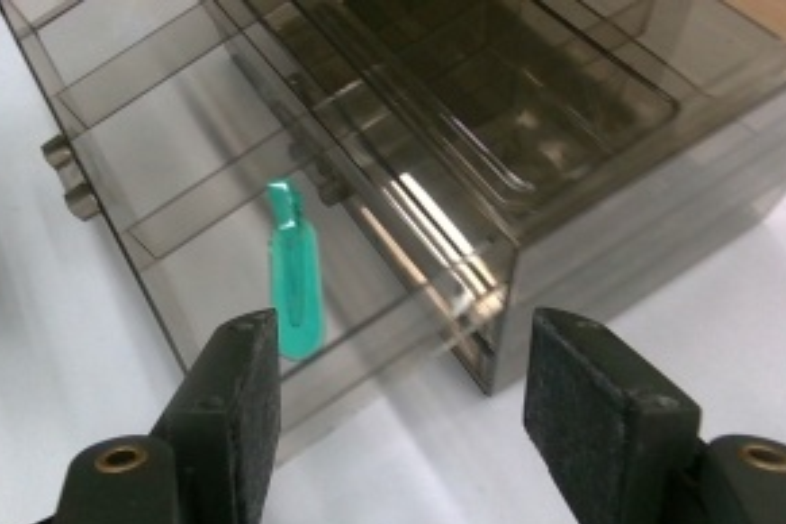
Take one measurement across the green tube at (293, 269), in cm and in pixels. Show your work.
Physical size ~ 1.3 cm
Edge pixels: (271, 271), (317, 267)
Apparent size = sqrt((317 - 271)**2 + (271 - 267)**2) = 46 px
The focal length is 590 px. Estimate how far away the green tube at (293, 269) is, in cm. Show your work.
Depth = focal length * physical size / apparent size = 590 * 1.3 / 46 = 16.7 cm
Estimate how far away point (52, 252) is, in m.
0.28
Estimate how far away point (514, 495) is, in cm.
20.1
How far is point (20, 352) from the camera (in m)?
0.26
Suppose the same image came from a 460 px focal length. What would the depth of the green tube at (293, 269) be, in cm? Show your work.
Depth = focal length * physical size / apparent size = 460 * 1.3 / 46 = 13.0 cm
